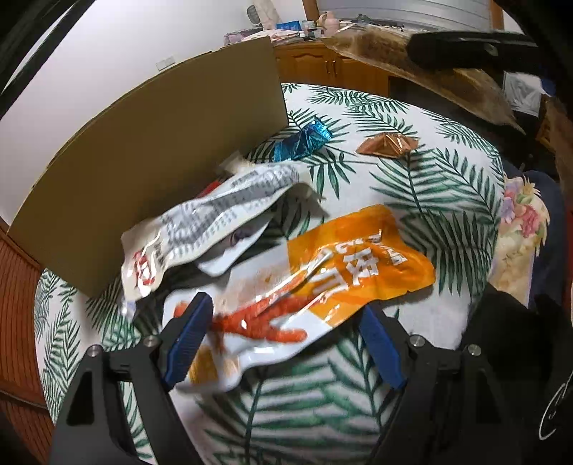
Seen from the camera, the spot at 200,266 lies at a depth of 5.3 in.
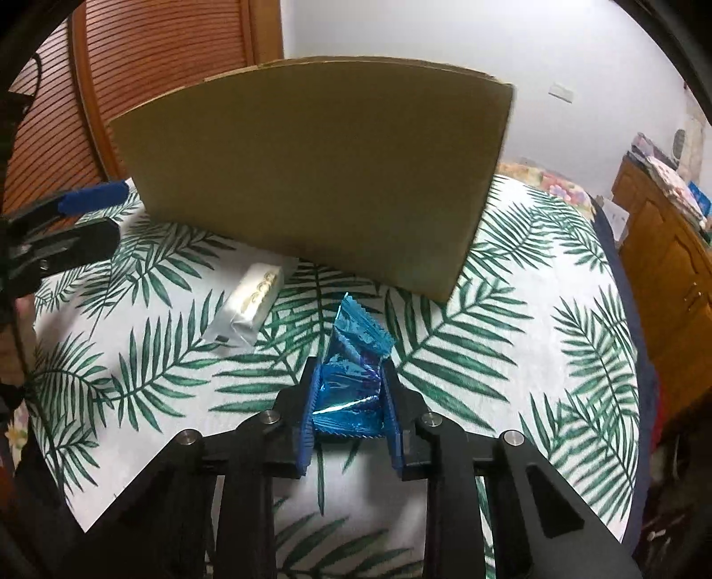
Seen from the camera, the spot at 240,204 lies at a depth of 6.4 in.
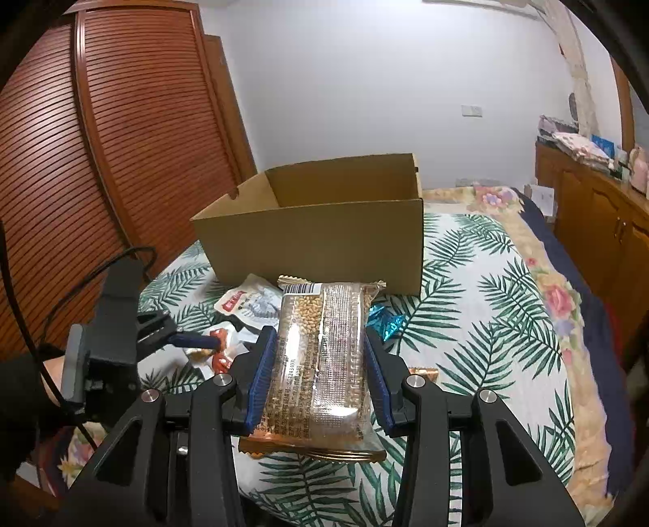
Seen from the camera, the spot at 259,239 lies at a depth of 11.9 in.
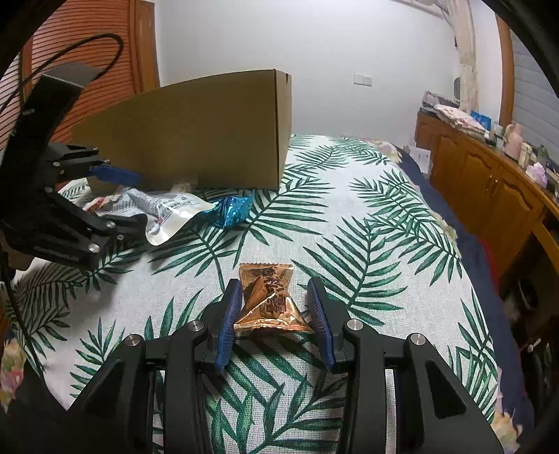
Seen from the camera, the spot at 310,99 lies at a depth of 66.0 in.
